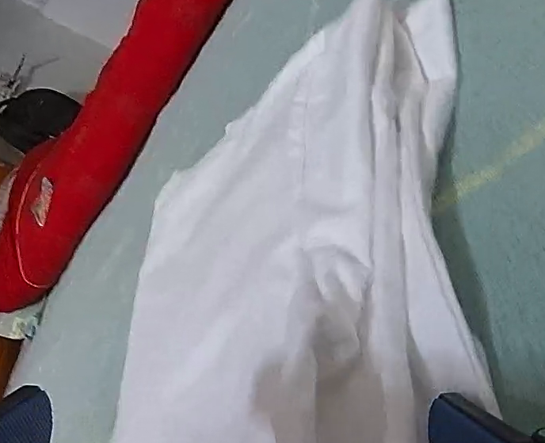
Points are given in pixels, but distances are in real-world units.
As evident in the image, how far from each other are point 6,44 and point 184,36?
1990 millimetres

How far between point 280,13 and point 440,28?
291 mm

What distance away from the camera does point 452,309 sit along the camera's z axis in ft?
0.504

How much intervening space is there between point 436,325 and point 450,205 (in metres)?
0.047

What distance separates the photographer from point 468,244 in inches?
6.69

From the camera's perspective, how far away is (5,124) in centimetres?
208.3

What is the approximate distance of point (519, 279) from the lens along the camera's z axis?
0.482ft

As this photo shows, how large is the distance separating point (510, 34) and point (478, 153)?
0.049 m

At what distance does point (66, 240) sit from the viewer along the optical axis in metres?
1.193

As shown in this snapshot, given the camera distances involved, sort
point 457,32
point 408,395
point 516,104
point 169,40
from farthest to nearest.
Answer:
point 169,40 > point 457,32 > point 516,104 > point 408,395

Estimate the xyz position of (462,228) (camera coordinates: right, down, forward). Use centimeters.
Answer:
(5.9, 0.2, 17.6)

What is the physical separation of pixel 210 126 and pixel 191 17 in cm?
34.3

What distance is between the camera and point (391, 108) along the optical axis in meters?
0.215

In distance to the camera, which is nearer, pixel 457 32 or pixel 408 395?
pixel 408 395

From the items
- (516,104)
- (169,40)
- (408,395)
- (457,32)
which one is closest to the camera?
(408,395)

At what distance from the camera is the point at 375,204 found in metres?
0.194

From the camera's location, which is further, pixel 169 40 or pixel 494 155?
pixel 169 40

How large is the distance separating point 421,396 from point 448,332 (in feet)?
0.064

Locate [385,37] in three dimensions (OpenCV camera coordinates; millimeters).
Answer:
(48, -78, 237)

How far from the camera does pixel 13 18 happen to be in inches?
98.87

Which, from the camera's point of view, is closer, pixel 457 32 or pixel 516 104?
pixel 516 104

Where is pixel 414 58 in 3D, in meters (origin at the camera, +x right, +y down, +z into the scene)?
(0.058, -0.066, 0.228)

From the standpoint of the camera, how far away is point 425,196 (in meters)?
0.185
